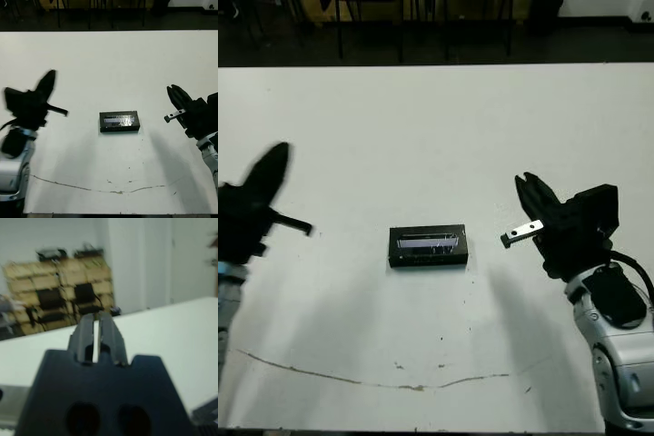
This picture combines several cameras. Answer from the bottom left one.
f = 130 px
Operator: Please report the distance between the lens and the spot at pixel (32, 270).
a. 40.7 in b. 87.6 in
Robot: b.
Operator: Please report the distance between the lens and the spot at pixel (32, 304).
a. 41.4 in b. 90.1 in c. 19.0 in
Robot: b.
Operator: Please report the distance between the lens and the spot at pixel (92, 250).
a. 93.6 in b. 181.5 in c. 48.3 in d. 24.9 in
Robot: a.
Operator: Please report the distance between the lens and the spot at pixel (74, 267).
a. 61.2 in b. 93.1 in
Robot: b.
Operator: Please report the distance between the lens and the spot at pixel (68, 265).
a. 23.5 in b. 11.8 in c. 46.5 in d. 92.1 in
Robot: d.
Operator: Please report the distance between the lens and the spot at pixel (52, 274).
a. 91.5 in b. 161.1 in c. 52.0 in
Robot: a.
